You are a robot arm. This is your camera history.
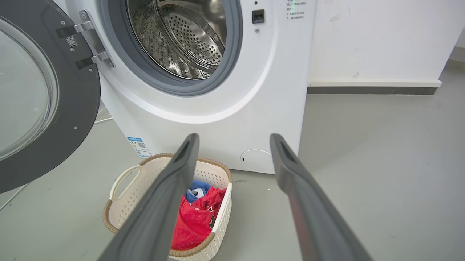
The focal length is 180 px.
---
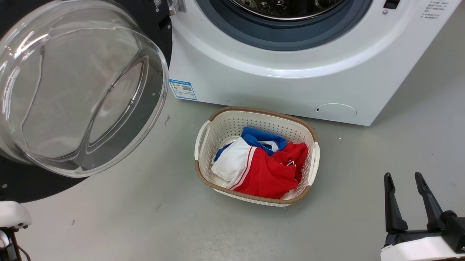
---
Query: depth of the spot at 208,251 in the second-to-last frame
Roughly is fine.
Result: 15 inches.
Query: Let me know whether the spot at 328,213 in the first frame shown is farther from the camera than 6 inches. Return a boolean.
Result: False
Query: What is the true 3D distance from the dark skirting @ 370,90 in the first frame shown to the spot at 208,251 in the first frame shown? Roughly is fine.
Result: 40 inches.
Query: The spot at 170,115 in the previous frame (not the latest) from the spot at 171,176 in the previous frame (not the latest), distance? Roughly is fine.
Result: 19 inches.
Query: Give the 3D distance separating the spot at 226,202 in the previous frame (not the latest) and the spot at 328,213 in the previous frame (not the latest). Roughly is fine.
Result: 15 inches.
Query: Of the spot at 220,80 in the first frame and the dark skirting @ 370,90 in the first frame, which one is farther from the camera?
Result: The dark skirting @ 370,90 in the first frame.
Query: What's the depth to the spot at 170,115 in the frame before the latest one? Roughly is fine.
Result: 21 inches.
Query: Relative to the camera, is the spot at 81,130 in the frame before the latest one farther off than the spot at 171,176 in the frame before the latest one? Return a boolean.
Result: True
